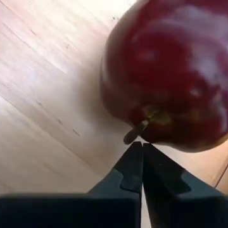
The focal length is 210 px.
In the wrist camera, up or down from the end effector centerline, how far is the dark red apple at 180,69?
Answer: 0.044 meters up
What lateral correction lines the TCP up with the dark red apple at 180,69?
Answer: 0.010 meters to the right
